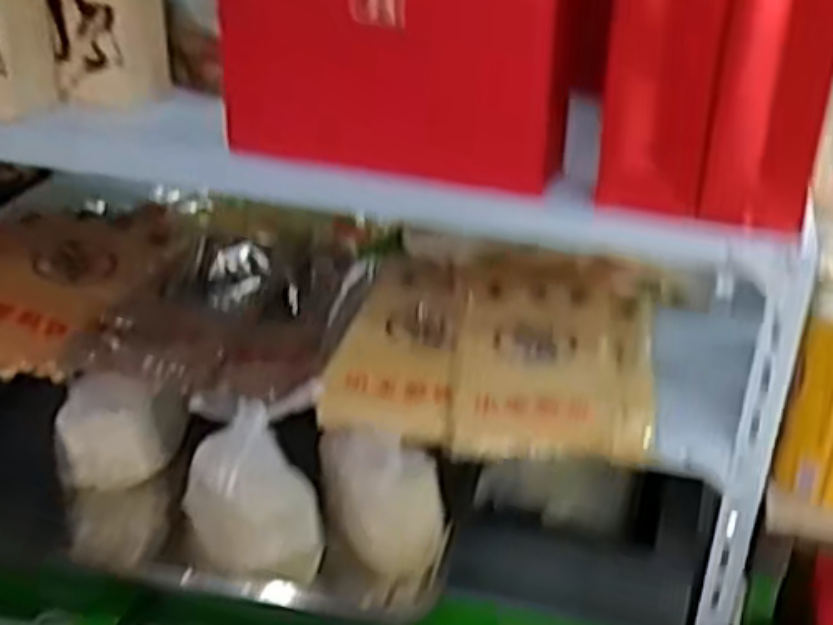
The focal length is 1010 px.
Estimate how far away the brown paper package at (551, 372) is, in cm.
100.6
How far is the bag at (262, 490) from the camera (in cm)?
92.7
